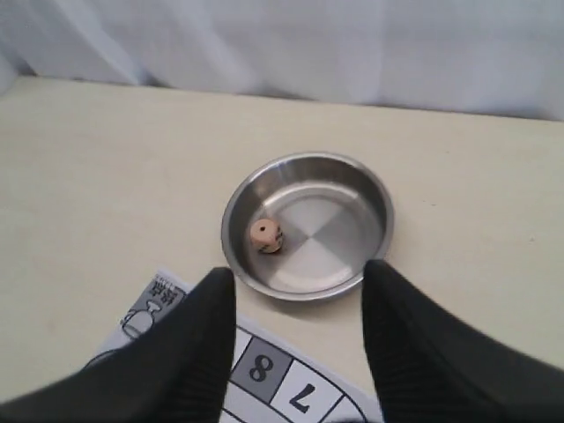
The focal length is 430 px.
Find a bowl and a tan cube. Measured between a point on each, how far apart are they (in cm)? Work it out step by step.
Bowl: pixel (307, 159), depth ≈ 49.7 cm
Tan cube: pixel (264, 234), depth ≈ 45.8 cm
Offset across the image ≈ 9.5 cm
Depth offset = 49.7 - 45.8 = 3.9 cm
Straight-line distance = sqrt(offset across the image^2 + depth offset^2) = sqrt(9.5^2 + 3.9^2) = 10.3 cm
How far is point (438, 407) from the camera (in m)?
0.066
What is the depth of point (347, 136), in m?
0.557
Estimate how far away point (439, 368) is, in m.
0.065
